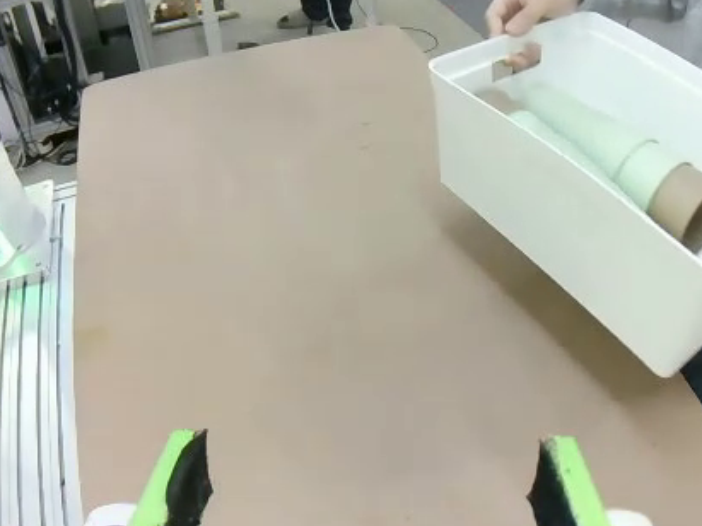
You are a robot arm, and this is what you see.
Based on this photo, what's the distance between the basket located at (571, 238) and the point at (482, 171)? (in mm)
~116 mm
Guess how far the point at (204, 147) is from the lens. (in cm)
~86.2 cm
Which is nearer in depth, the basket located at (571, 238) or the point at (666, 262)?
the point at (666, 262)
